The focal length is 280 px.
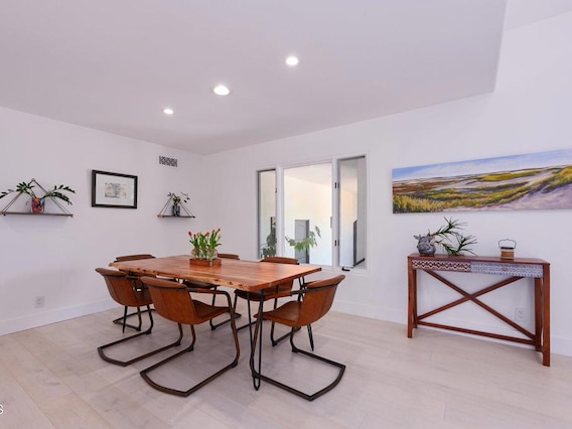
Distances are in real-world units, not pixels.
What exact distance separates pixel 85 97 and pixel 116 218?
182 cm

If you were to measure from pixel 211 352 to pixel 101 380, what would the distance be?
2.91ft

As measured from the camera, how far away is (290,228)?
456cm

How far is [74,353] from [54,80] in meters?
2.56

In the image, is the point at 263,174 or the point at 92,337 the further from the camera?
the point at 263,174

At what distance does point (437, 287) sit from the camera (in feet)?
10.4

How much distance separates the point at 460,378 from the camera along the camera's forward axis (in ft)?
7.30

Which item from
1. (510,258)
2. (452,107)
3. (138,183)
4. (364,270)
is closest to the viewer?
(510,258)

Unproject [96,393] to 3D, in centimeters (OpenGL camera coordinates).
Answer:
(-138, -130, -202)

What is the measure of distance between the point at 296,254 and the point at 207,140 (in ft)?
7.57

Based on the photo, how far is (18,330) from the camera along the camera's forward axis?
313 cm

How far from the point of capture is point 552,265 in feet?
8.71

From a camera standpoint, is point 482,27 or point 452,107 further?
point 452,107

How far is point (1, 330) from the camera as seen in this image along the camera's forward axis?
3.03 meters

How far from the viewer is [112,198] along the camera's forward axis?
13.3 ft

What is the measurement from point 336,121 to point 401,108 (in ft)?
2.58

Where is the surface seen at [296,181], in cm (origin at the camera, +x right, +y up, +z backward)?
(17, 53, -449)

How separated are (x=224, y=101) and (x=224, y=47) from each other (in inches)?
37.6

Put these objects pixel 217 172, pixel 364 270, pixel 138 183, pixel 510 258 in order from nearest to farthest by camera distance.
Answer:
pixel 510 258 < pixel 364 270 < pixel 138 183 < pixel 217 172

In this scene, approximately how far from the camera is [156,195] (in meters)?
4.65

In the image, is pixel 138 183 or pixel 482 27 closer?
pixel 482 27

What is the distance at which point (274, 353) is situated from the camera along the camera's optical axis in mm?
2634

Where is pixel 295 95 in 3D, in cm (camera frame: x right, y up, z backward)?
(10, 124, -290)
